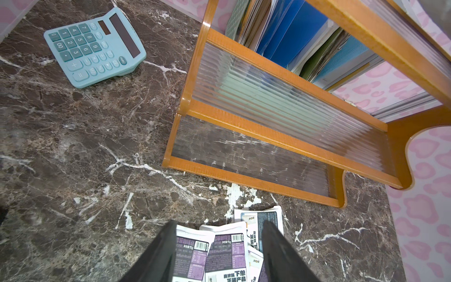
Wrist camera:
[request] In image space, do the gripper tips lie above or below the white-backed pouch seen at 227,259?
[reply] Above.
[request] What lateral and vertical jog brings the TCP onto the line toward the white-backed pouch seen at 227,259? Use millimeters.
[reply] Right 15 mm, down 236 mm.
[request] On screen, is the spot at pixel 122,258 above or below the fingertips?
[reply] Below.
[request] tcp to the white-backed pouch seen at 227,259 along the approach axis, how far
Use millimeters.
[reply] Around 110 mm.
